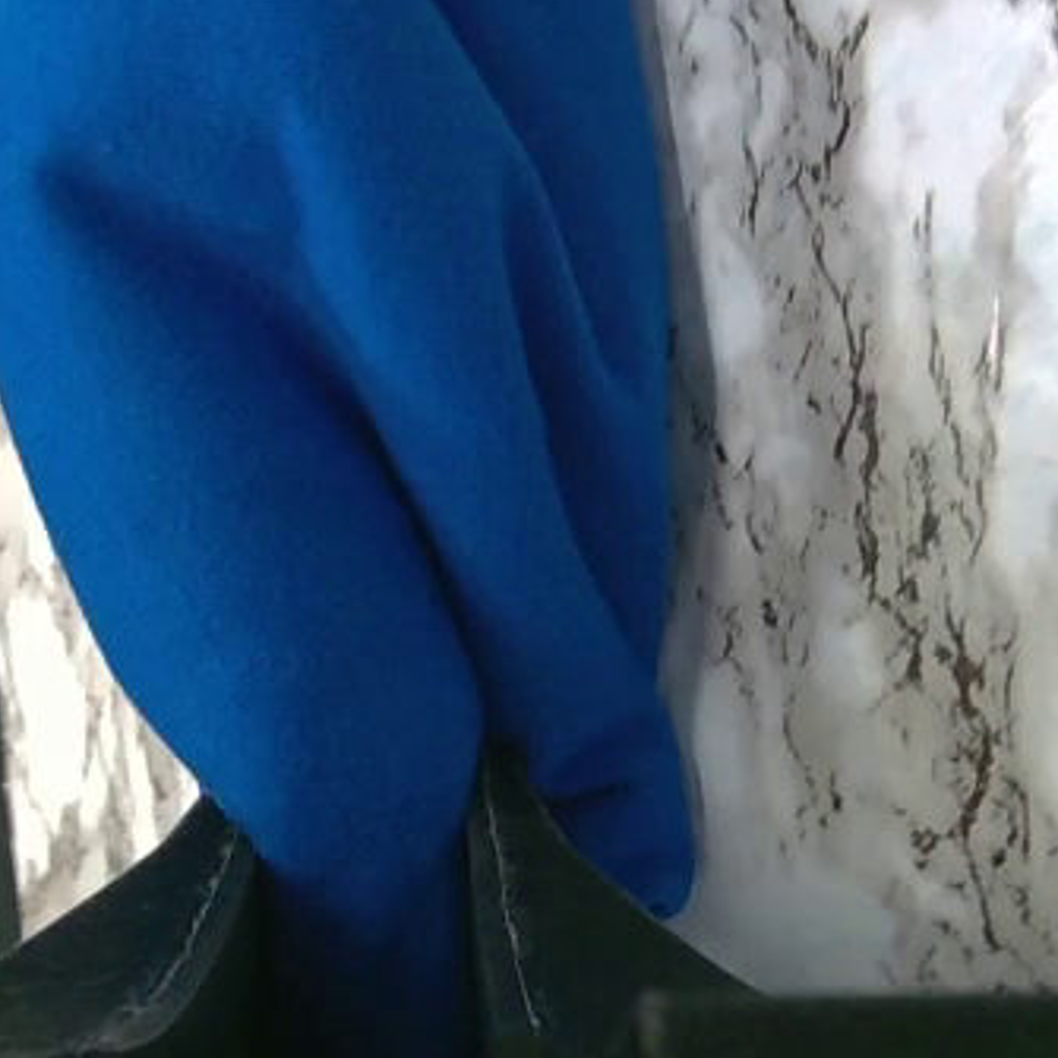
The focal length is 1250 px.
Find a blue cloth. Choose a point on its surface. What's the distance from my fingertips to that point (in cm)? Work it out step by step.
Where the fingertips would meet: pixel (384, 777), depth ~ 14.9 cm
Blue cloth: pixel (304, 162), depth ~ 10.8 cm
Ahead = object depth - fingertip depth = 10.8 - 14.9 = -4.1 cm
Right of the fingertips ~ -0.5 cm
Down from the fingertips ~ -5.9 cm
Distance = sqrt(ahead**2 + right**2 + down**2) = sqrt((-4.1)**2 + (-0.5)**2 + (-5.9)**2) = 7.2 cm
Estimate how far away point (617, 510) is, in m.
0.136
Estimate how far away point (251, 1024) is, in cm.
9.9
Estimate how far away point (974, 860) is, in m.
0.125
